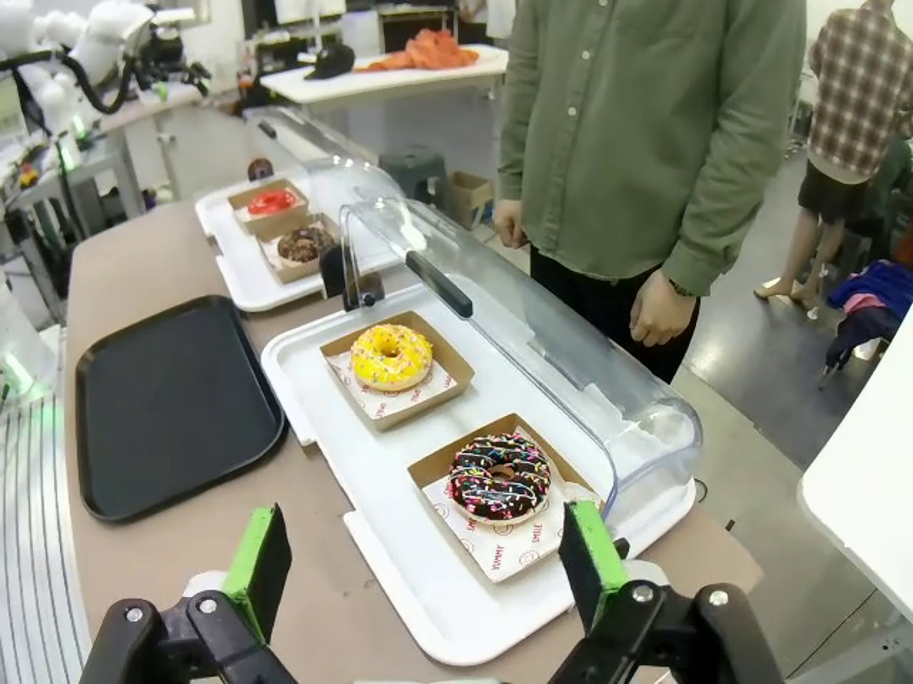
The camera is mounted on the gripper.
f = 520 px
Give me the width of the chocolate donut seen at (500, 478), please.
(a) 160 mm
(b) 93 mm
b

Can you estimate how far the black tray seen at (179, 412) is from the chocolate donut seen at (500, 478)?
(a) 396 mm
(b) 592 mm
a

